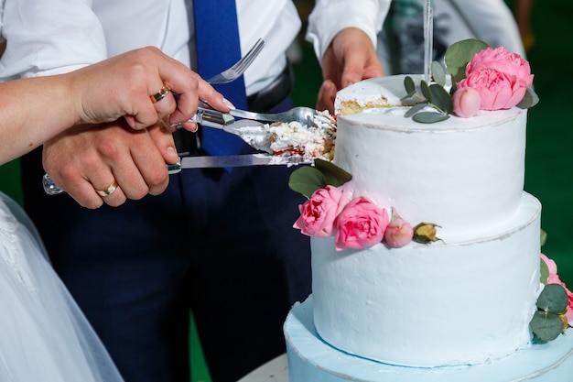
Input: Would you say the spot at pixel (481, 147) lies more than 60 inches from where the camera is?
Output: No.
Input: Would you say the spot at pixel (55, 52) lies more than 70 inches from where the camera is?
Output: No.
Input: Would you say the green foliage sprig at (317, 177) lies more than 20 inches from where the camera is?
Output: Yes.
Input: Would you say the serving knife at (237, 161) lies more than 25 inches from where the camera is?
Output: Yes.
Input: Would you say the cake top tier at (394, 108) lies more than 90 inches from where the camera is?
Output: No.
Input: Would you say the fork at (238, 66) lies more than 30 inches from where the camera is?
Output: Yes.
